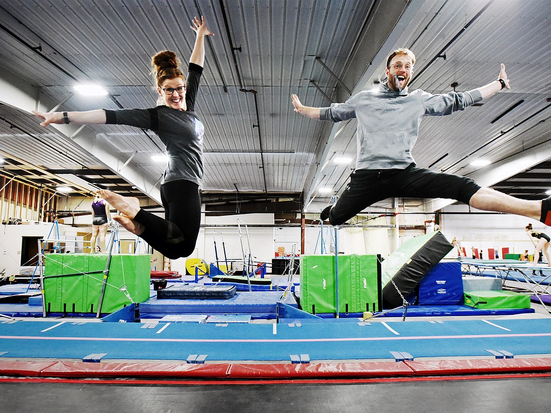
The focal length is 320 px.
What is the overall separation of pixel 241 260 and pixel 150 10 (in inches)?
368

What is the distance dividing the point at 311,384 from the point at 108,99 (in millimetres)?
6095

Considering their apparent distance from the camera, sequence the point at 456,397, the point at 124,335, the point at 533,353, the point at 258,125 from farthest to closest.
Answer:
the point at 258,125
the point at 124,335
the point at 533,353
the point at 456,397

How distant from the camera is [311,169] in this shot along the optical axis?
10097 millimetres

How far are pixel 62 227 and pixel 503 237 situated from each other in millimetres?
20806

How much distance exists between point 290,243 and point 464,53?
39.9 ft

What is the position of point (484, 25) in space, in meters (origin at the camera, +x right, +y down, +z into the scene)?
(2.93, -2.53, 4.42)

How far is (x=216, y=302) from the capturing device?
538 cm

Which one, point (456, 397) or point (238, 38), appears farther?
point (238, 38)

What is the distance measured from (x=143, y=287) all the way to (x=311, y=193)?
7.19 metres

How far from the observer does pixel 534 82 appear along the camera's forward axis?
223 inches

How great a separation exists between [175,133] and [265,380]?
197 centimetres

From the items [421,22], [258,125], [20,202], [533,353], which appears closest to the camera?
[533,353]

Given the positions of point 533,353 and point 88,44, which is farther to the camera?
point 88,44

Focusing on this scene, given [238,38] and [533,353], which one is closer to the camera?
[533,353]

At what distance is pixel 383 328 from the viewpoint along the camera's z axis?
12.0 ft

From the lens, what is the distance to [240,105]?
21.6 ft

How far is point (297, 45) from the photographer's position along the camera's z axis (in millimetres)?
4850

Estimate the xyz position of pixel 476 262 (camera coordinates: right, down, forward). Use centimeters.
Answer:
(434, 121, 682)

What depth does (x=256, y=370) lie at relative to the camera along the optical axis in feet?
8.57

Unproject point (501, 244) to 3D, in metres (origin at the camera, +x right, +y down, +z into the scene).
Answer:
(11.59, 1.93, 16.17)

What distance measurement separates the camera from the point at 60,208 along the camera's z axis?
51.0ft

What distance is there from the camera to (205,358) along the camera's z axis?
2.83m
